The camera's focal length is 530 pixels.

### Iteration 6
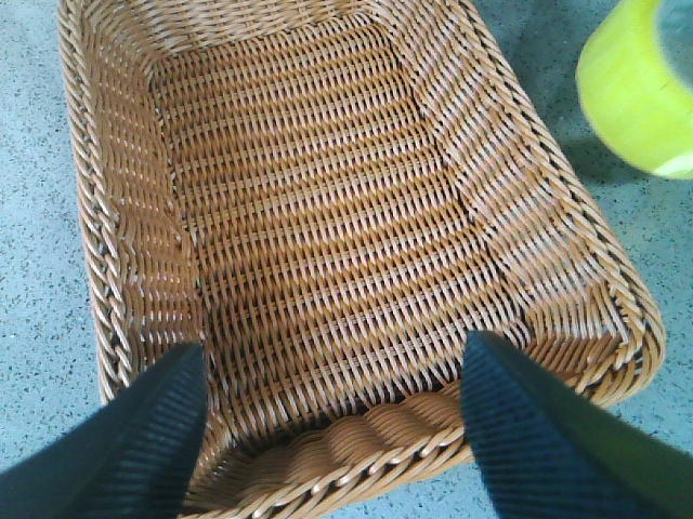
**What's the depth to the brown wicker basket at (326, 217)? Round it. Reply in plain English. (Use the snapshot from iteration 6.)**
It's 32 centimetres away.


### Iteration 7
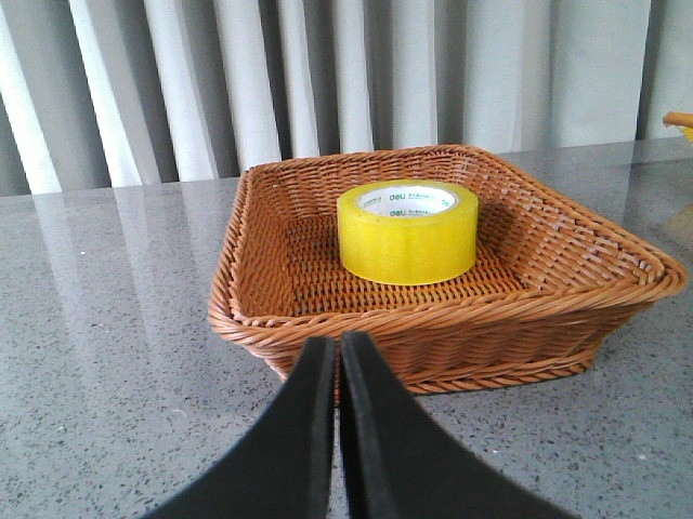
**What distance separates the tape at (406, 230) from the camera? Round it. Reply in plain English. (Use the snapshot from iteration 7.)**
Around 37 centimetres.

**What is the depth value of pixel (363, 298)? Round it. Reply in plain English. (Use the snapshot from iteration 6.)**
It's about 30 centimetres away.

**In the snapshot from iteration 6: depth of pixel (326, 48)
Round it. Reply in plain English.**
Around 38 centimetres.

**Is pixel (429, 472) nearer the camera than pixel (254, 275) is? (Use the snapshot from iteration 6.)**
yes

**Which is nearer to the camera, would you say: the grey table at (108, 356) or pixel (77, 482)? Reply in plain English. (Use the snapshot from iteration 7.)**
pixel (77, 482)

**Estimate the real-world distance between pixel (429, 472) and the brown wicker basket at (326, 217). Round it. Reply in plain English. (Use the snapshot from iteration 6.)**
About 16 centimetres.

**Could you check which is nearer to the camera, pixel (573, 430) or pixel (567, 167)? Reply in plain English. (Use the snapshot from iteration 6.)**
Looks like pixel (573, 430).

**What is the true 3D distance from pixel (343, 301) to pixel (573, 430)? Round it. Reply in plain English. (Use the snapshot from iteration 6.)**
Looks like 22 centimetres.

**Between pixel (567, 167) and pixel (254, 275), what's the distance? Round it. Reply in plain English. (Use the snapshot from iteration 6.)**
Somewhere around 18 centimetres.

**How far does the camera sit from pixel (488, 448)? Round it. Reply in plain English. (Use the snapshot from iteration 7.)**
Roughly 25 centimetres.

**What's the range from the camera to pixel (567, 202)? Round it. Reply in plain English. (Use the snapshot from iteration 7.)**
37 centimetres.

